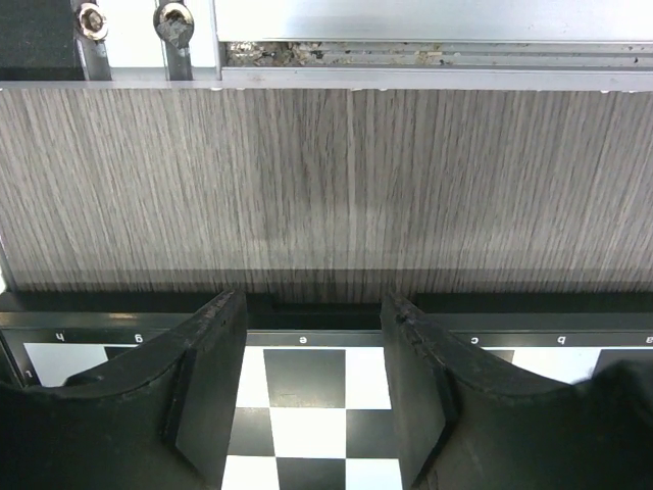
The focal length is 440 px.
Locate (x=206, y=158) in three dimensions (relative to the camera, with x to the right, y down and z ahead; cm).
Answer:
(-4.1, -3.0, 15.1)

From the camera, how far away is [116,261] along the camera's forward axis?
6.71 inches

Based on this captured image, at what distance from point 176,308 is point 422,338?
0.10 m

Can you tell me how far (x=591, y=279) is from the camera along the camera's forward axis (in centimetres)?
16.9

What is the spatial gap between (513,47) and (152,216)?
13.8cm

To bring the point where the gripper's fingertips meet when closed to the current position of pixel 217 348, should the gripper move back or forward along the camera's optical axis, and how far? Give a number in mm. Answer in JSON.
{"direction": "back", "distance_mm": 46}

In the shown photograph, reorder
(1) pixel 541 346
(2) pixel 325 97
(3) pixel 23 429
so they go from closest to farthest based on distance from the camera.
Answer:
(3) pixel 23 429 < (2) pixel 325 97 < (1) pixel 541 346

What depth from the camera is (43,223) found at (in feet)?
0.54

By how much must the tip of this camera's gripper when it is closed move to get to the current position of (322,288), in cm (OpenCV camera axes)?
(0.4, -0.2, 2.5)

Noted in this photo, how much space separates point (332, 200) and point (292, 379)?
0.240ft

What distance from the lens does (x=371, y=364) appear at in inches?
6.71

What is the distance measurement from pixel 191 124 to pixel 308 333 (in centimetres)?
8.5

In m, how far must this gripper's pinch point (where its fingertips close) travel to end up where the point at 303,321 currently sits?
0.02

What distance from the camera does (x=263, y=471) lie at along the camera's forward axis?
20.1cm

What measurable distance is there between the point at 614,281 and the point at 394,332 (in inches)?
4.23

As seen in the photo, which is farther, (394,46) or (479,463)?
(394,46)

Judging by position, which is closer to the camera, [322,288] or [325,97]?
[325,97]

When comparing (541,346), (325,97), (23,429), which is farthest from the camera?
(541,346)

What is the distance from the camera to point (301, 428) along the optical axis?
187 millimetres

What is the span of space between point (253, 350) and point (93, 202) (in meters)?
0.08

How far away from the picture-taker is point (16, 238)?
0.17m

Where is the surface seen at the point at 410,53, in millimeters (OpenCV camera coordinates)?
(28, -65, 150)

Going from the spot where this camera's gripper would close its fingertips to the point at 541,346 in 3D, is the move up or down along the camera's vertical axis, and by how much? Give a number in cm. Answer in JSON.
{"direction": "down", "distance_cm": 1.9}

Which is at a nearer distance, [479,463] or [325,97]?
[479,463]

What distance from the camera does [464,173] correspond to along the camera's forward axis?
0.496 feet

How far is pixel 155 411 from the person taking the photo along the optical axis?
64 millimetres

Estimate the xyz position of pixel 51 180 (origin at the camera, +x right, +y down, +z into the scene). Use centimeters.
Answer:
(-9.9, -2.3, 15.6)
